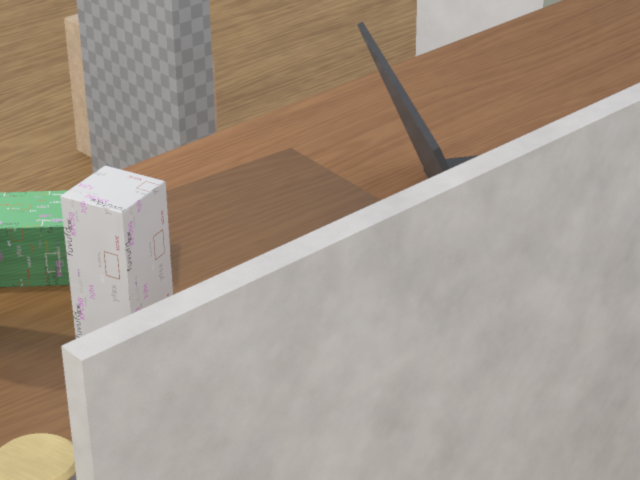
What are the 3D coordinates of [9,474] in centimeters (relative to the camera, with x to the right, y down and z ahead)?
(-24.8, 18.7, 117.6)

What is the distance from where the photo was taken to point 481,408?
1108 millimetres

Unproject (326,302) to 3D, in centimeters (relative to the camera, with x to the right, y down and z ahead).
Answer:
(0.4, 4.0, 93.6)

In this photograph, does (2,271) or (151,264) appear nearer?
(151,264)

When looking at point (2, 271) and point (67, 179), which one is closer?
point (2, 271)

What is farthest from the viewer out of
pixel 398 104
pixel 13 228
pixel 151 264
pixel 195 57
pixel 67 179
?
pixel 67 179

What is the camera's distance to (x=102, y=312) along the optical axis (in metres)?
1.40

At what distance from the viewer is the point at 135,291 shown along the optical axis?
1381 mm

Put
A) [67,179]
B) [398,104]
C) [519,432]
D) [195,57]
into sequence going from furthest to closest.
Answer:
[67,179]
[195,57]
[398,104]
[519,432]

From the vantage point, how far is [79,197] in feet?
4.44

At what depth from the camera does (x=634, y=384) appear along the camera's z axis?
49.67 inches

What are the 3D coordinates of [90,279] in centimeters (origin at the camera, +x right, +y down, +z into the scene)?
(-21.7, 3.7, 138.9)

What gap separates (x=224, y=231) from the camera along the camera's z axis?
1735 mm

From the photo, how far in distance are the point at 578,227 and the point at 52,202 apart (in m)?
0.73

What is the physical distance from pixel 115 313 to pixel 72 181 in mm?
2064

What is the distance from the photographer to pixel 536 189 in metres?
1.05

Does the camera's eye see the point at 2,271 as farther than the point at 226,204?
No

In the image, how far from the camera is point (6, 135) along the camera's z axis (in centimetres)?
362.7

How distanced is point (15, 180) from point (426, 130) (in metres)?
2.08

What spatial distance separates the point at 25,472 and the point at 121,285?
0.25 meters

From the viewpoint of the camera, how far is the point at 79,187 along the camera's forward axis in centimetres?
137.2

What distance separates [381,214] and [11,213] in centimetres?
76.9

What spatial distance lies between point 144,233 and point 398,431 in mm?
418
